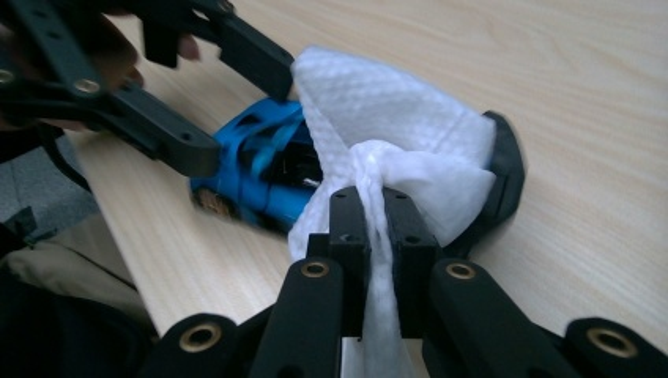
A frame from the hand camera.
Give me the range from the camera to the white wipe @ (394, 150). Answer in cm. Format: JSON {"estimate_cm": 11.1}
Which is closer to the camera if you compare the surface at (560, 221) and the surface at (33, 188)? Format: JSON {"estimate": "surface at (560, 221)"}
Find the real distance, not the image one, between the white wipe @ (394, 150) and the surface at (564, 167). Answer in cm. Format: JSON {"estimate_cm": 8.8}
What's the range from the camera to the surface at (556, 216)? Answer in cm. Format: JSON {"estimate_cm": 13.6}
